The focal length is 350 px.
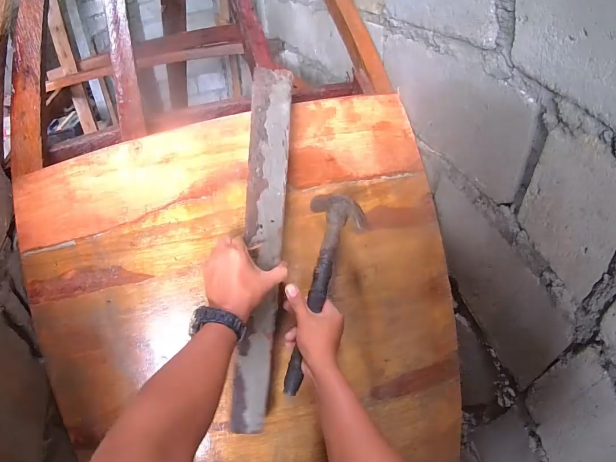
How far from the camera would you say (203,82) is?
127.36 inches

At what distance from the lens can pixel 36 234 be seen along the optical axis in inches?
20.77

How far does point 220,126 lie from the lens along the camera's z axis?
61.6 centimetres

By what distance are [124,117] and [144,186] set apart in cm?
15.4

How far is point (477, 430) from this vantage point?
619mm

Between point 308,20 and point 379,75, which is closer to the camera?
point 379,75

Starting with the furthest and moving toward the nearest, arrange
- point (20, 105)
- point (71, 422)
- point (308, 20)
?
point (308, 20), point (20, 105), point (71, 422)

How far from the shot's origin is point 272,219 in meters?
0.562

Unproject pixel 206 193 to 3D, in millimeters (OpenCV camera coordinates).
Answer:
(-177, -67, 602)

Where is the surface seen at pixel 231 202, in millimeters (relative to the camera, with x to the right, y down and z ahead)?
(-133, -51, 610)

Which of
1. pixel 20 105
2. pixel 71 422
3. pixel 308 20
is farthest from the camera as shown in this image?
pixel 308 20

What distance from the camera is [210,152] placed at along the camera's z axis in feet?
1.995

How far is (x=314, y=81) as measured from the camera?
3.648 feet

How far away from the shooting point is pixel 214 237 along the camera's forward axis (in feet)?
1.949

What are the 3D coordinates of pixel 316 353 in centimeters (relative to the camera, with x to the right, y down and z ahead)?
(1.7, 17.5, 48.7)

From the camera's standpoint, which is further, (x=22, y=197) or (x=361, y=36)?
(x=361, y=36)

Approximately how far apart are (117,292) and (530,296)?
69.8 cm

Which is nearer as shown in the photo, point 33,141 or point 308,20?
point 33,141

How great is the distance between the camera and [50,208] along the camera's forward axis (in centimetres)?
53.8

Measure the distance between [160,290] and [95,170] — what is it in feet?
0.855

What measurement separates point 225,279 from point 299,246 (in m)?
0.164

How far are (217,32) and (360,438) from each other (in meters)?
1.570

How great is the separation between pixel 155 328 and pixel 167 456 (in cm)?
35.5
